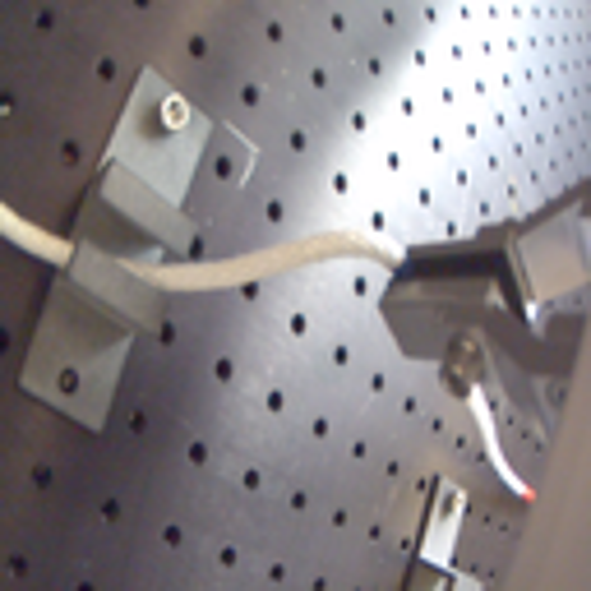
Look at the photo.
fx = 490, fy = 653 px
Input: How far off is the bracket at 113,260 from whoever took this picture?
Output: 0.113 m or so.
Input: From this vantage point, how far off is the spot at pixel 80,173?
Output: That's 0.131 m.
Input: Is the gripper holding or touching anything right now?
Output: I can't tell, because no gripper fingers can be clearly made out in this view.
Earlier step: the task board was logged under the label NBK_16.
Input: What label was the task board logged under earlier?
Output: The task board was logged under the label NBK_16.
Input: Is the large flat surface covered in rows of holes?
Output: Yes, it has rows of small dark holes all over it.
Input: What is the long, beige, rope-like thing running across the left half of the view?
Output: It looks like a beige cable.
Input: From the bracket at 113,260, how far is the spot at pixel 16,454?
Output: roughly 0.055 m
